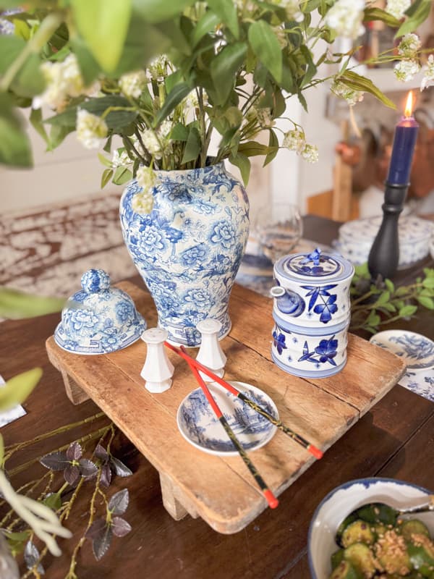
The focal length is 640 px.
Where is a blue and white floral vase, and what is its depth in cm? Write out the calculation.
Pixel: (188, 245)
Opposite edges: (188, 345), (189, 170)
Span in pixels = √((189 - 188)² + (345 - 170)²) = 175 px
Actual span ≈ 22.4 cm
Depth = focal length × actual span / span in pixels = 640 × 22.4 / 175 = 81.9 cm
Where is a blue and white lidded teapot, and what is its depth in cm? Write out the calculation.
Pixel: (311, 313)
Opposite edges: (308, 376), (314, 250)
Span in pixels = √((314 - 308)² + (376 - 250)²) = 126 px
Actual span ≈ 15.7 cm
Depth = focal length × actual span / span in pixels = 640 × 15.7 / 126 = 79.7 cm
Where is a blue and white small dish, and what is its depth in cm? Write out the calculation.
Pixel: (235, 415)
Opposite edges: (176, 420), (278, 418)
Span in pixels = √((278 - 176)² + (420 - 418)²) = 102 px
Actual span ≈ 12.0 cm
Depth = focal length × actual span / span in pixels = 640 × 12.0 / 102 = 75.3 cm
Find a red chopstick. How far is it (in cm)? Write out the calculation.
Pixel: (234, 438)
Opposite edges: (181, 346), (275, 508)
Span in pixels = √((275 - 181)² + (508 - 346)²) = 187 px
Actual span ≈ 20.0 cm
Depth = focal length × actual span / span in pixels = 640 × 20.0 / 187 = 68.4 cm
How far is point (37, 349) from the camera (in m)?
1.050
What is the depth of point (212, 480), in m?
0.688
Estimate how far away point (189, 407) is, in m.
0.779
